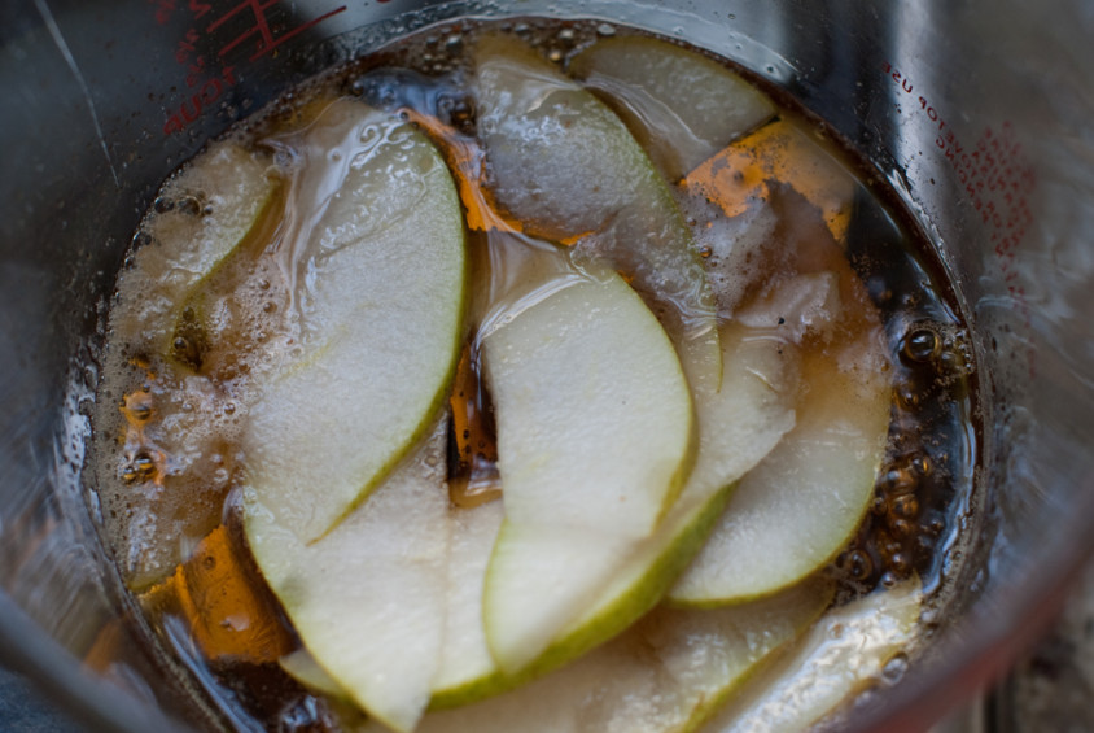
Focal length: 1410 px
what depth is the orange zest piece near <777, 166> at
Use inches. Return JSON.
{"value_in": 8.3}
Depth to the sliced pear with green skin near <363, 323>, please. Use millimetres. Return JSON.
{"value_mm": 189}
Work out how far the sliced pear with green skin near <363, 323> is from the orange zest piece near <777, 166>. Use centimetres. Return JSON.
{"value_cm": 6.8}
